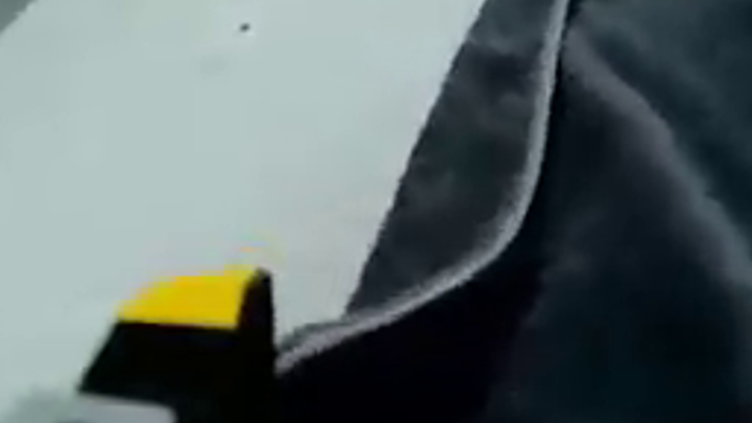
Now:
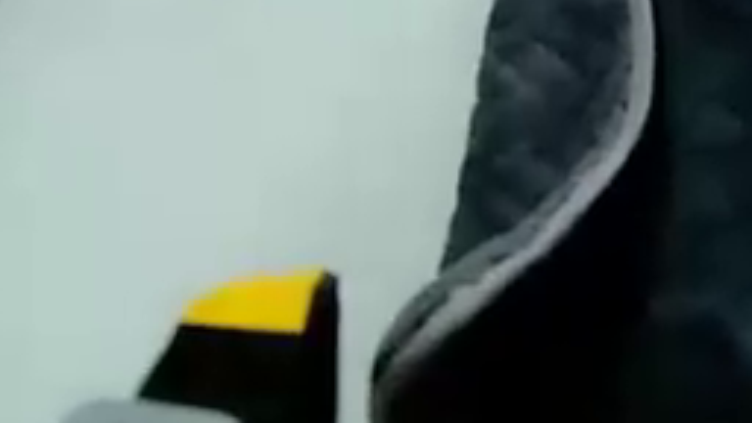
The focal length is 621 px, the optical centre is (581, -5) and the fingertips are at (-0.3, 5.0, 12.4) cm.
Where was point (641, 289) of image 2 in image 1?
[485, 385]
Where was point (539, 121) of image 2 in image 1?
[430, 233]
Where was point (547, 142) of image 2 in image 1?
[432, 251]
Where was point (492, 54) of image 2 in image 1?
[412, 171]
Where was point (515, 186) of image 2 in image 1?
[399, 281]
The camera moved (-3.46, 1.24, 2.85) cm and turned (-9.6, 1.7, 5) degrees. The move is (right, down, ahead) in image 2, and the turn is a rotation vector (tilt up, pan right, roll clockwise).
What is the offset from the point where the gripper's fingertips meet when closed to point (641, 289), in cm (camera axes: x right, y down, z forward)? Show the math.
In image 1: (485, 385)
Lens distortion: too large to triangulate
Depth ≈ 17.4 cm
Right of the camera ≈ 1.9 cm
Down from the camera ≈ 9.0 cm
Offset = (right, down, depth) - fingertips = (1.9, 9.0, 17.4) - (-0.3, 5.0, 12.4) = (2.2, 4.0, 5.0) cm
Is that point where the fingertips would close? no
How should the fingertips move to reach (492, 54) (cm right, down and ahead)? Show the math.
In image 1: (412, 171)
Lens distortion: too large to triangulate
Depth ≈ 25.3 cm
Right of the camera = (x - centre x) · depth / focal length = (492 - 581) · 25.3 / 621 = -3.6 cm
Down from the camera = (y - centre y) · depth / focal length = (54 - (-5)) · 25.3 / 621 = 2.4 cm
Offset = (right, down, depth) - fingertips = (-3.6, 2.4, 25.3) - (-0.3, 5.0, 12.4) = (-3.3, -2.6, 12.9) cm
Is that point where the fingertips would close? no
